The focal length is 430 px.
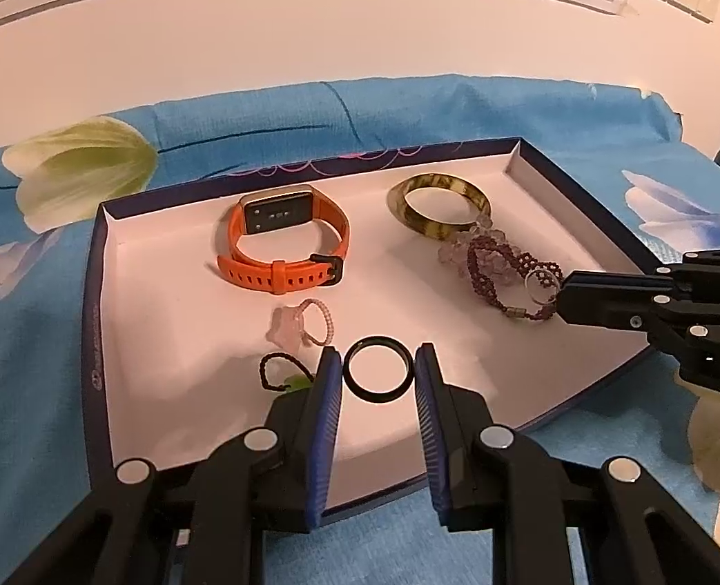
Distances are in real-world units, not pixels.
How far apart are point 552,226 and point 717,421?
0.569 ft

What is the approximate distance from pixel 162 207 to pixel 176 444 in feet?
0.45

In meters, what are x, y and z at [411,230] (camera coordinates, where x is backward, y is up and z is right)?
(-0.253, 0.037, 0.031)

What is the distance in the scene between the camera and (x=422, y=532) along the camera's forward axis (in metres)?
0.14

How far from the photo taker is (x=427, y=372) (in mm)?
108

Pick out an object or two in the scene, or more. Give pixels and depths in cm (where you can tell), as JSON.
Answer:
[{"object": "maroon beaded bracelet", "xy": [500, 275]}, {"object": "pink ring", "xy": [299, 322]}, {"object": "black ring", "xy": [377, 370]}, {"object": "silver ring", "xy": [538, 284]}, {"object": "orange watch", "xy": [282, 239], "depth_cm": 23.7}, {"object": "green-charm ring", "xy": [284, 374]}]

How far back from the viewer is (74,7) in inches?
7.31

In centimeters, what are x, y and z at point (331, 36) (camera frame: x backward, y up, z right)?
(-28.0, 19.2, -2.4)

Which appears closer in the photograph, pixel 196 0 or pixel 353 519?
pixel 353 519

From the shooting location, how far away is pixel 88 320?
0.16m

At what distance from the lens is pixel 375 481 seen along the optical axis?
0.15 meters

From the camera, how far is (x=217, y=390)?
17.3 cm

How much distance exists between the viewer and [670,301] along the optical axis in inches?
5.21

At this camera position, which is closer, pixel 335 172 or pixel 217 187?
pixel 217 187

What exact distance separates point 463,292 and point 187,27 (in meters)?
0.25

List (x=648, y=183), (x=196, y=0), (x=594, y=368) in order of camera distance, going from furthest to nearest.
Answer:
(x=648, y=183)
(x=196, y=0)
(x=594, y=368)

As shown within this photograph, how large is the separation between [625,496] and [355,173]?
237 mm

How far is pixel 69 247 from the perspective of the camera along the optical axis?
21.1 cm
